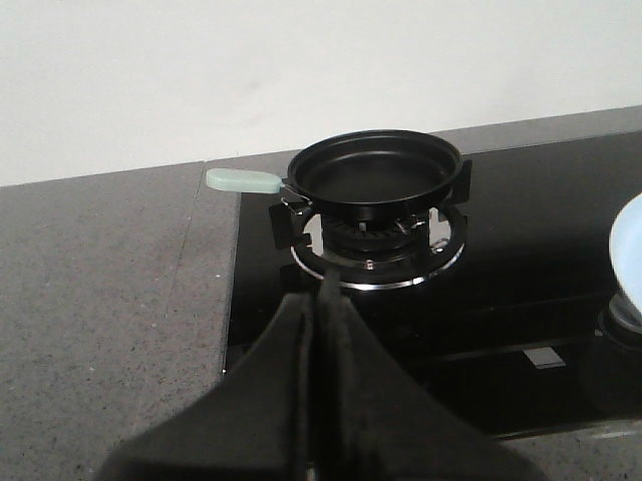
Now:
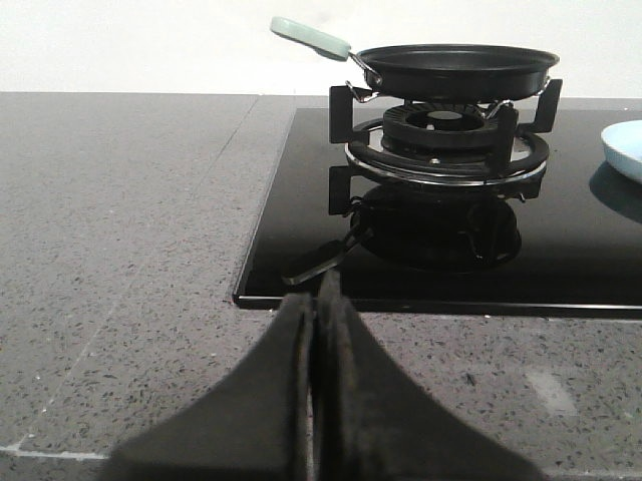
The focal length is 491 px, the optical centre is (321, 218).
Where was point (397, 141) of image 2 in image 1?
[336, 243]
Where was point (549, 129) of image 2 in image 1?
[466, 199]
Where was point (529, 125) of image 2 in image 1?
[448, 200]
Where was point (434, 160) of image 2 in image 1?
[369, 263]
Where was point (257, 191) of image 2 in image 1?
[218, 318]
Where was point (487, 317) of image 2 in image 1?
hidden
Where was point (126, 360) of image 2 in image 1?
out of view
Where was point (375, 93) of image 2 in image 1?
[309, 206]
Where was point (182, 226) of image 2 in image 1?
[158, 381]
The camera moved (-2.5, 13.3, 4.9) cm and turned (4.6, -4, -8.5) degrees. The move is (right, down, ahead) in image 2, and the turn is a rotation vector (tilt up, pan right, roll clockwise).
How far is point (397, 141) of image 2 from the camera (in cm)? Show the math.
In image 1: (336, 243)
Lens distortion: small
Corrected for the turn = (336, 243) rotated by (-4.6, 4, 8.5) degrees = (364, 287)
Shift in y = 287 - 141 = 146 px
Pixels from centre = 287 - 218 = 69 px
Depth = (focal length · move down - pixels from centre · move ahead) / shift = (491 · 13.3 - 69 · 4.9) / 146 = (6530.3 - 338.1) / 146 = 6192.2 / 146 = 42.4 cm
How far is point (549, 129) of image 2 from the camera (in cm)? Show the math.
In image 1: (466, 199)
Lens distortion: small
Corrected for the turn = (466, 199) rotated by (-4.6, 4, 8.5) degrees = (503, 263)
Shift in y = 263 - 129 = 134 px
Pixels from centre = 263 - 218 = 45 px
Depth = (focal length · move down - pixels from centre · move ahead) / shift = (491 · 13.3 - 45 · 4.9) / 134 = (6530.3 - 220.5) / 134 = 6309.8 / 134 = 47.1 cm
